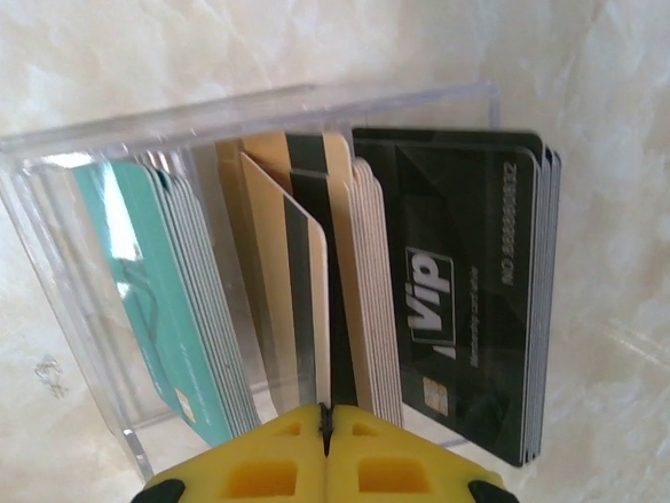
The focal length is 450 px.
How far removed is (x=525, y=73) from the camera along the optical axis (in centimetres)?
17.3

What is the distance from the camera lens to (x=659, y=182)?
21.9cm

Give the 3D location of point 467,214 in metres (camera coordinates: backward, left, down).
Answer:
(-0.102, -0.030, -0.008)

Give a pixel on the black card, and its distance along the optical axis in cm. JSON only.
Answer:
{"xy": [463, 289], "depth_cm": 11.1}

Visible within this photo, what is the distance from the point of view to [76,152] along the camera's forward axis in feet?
0.397

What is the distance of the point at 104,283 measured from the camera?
141 mm

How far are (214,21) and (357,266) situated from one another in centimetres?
8.7

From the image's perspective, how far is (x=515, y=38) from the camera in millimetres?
166

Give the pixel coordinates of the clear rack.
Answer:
[39, 199]

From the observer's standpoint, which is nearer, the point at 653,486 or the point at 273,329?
the point at 273,329

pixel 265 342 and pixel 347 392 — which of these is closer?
pixel 347 392

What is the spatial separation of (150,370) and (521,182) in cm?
12.8

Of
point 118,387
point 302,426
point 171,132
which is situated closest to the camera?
point 302,426

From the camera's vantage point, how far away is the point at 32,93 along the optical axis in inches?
4.73

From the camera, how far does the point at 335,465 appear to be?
0.067 m

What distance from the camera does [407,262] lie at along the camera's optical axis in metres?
0.121

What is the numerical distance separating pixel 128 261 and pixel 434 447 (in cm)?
8.9

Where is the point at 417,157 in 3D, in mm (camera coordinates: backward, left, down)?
(-107, -19, -22)

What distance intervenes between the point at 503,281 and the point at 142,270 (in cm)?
8.7
